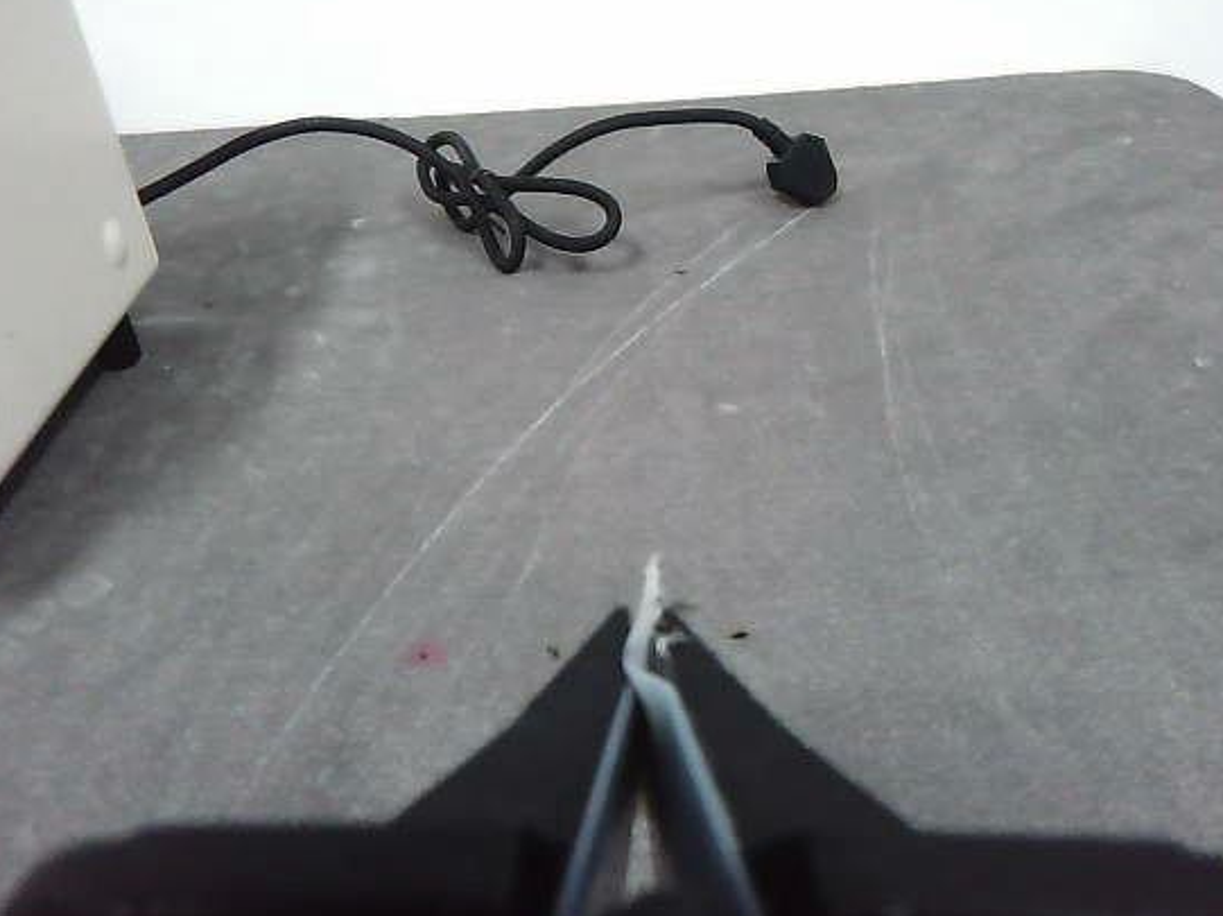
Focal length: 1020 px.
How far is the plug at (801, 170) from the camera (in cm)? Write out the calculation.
Real span ~ 3.4 cm
Endpoints: (801, 134), (801, 202)
Span in pixels = 202 - 134 = 68 px
Depth = focal length * real span / span in pixels = 1020 * 3.4 / 68 = 51.0 cm
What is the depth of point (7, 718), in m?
0.273
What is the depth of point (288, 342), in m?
0.443
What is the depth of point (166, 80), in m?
0.700
